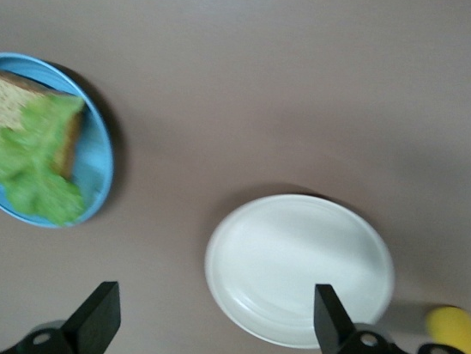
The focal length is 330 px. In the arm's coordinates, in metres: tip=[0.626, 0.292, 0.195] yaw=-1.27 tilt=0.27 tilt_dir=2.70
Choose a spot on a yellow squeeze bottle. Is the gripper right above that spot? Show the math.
Yellow squeeze bottle: at (462, 338)
Spot straight below the gripper: (264, 169)
Offset right in the picture ~ 0.208 m
Offset up in the picture ~ -0.165 m
Picture right, in the arm's axes = (cos(yaw), sin(yaw)) = (cos(-1.27), sin(-1.27)) = (0.296, -0.955)
Picture up, in the arm's axes = (-sin(yaw), cos(yaw)) = (0.955, 0.296)
Move = offset right * picture right + offset up * picture up = 0.208 * (0.296, -0.955) + (-0.165) * (0.955, 0.296) = (-0.096, -0.247) m
Goal = tip + move = (0.626, 0.292) + (-0.096, -0.247) = (0.530, 0.045) m
Length of the move = sqrt((-0.096)**2 + (-0.247)**2) = 0.265 m
Lined up (within 0.02 m)? 0.265 >= 0.02, so no
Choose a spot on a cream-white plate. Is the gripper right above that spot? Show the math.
Cream-white plate: at (299, 269)
Spot straight below the gripper: (264, 169)
Offset right in the picture ~ 0.041 m
Offset up in the picture ~ -0.117 m
Picture right, in the arm's axes = (cos(yaw), sin(yaw)) = (cos(-1.27), sin(-1.27)) = (0.296, -0.955)
Picture up, in the arm's axes = (-sin(yaw), cos(yaw)) = (0.955, 0.296)
Move = offset right * picture right + offset up * picture up = 0.041 * (0.296, -0.955) + (-0.117) * (0.955, 0.296) = (-0.100, -0.074) m
Goal = tip + move = (0.626, 0.292) + (-0.100, -0.074) = (0.526, 0.218) m
Length of the move = sqrt((-0.100)**2 + (-0.074)**2) = 0.124 m
Lined up (within 0.02 m)? 0.124 >= 0.02, so no
